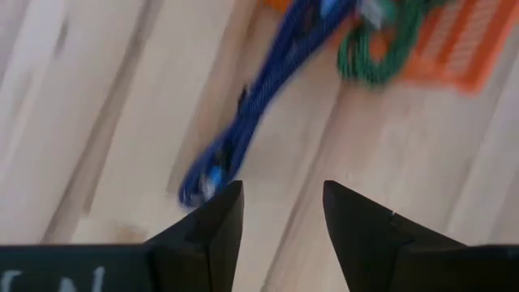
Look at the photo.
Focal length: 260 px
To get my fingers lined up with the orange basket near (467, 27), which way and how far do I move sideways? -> 4.9 in to the right
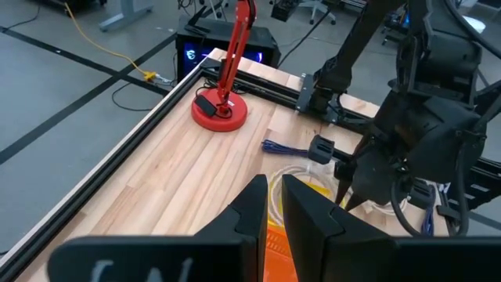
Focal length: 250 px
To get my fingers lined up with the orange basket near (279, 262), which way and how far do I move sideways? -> 1.4 in to the right
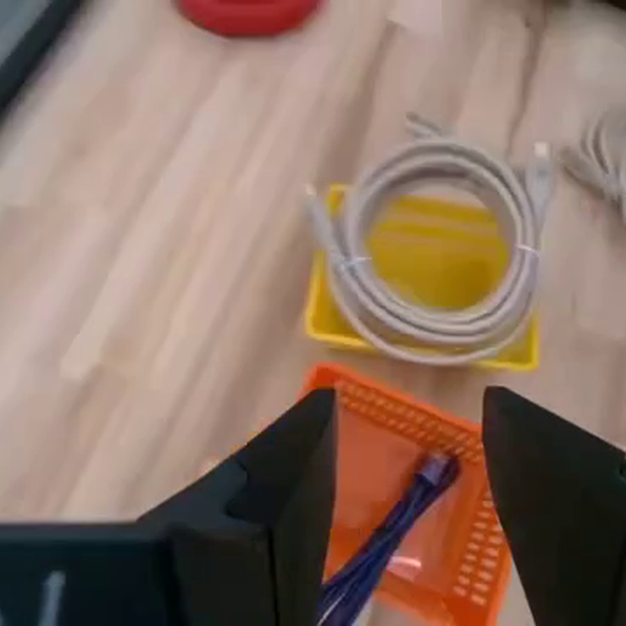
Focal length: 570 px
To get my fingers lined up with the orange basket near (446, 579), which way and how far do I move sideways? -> 1.7 in to the right
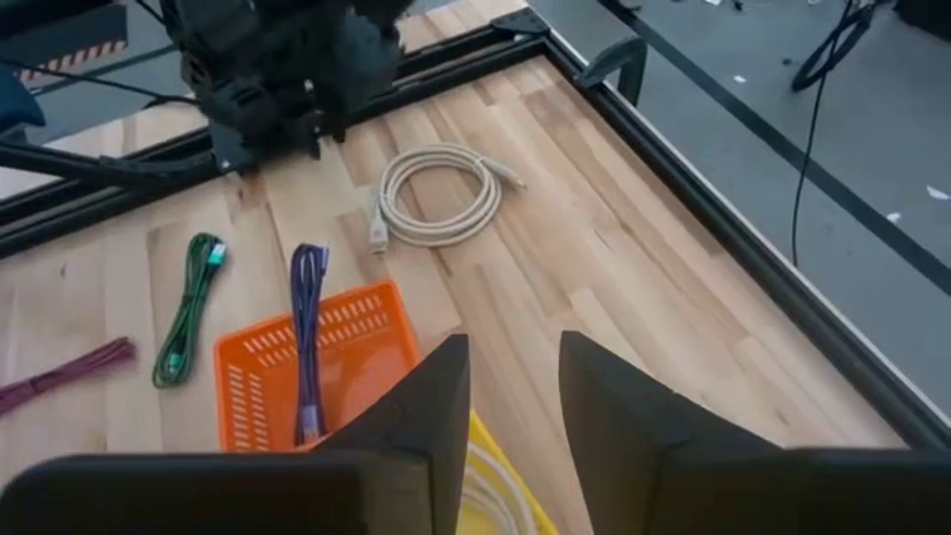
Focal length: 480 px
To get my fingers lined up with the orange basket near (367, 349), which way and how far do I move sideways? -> 4.1 in to the left
